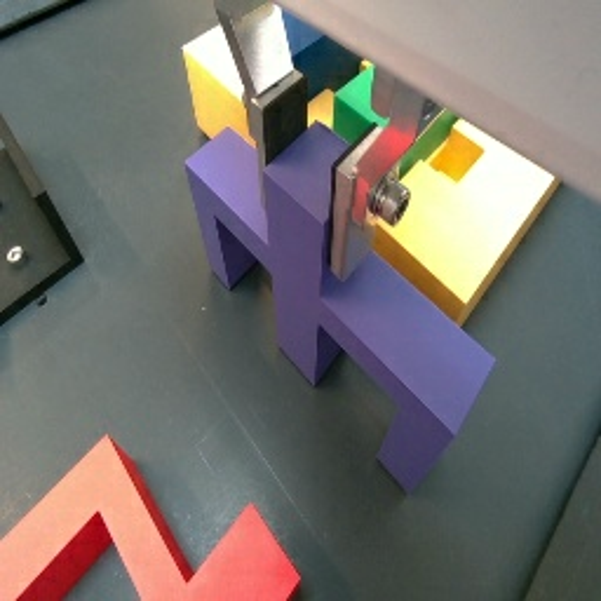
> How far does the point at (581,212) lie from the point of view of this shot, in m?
0.263 metres
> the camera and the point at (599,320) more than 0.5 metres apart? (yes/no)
no
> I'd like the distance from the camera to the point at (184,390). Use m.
0.208 metres
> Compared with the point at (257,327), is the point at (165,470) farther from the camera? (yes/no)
no
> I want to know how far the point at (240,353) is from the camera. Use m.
0.217 metres
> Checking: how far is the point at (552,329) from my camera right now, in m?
0.222 metres
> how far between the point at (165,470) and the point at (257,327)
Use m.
0.078 metres
